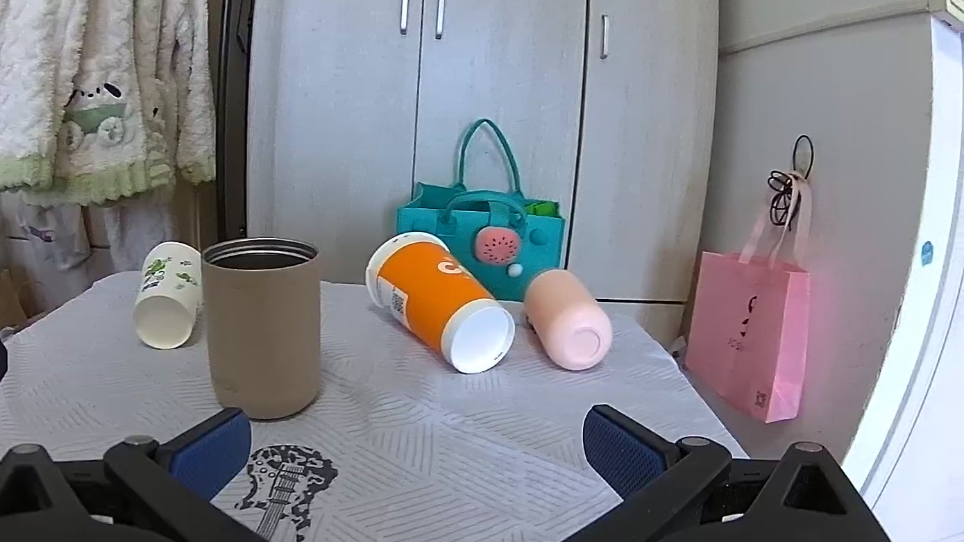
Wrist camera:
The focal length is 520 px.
Which way along the image's horizontal axis does the pink paper bag at pixel (749, 332) need to go to meet the teal felt bag at pixel (482, 234)? Reply with left or right. Answer in JSON. -> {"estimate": "left"}
Up or down in the image: which way must the pink cup at pixel (569, 319) move to reach the teal felt bag at pixel (482, 234)? Answer in JSON. -> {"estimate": "up"}
Is the pink cup at pixel (569, 319) thinner than 7 centimetres in width? Answer in JSON. -> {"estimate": true}
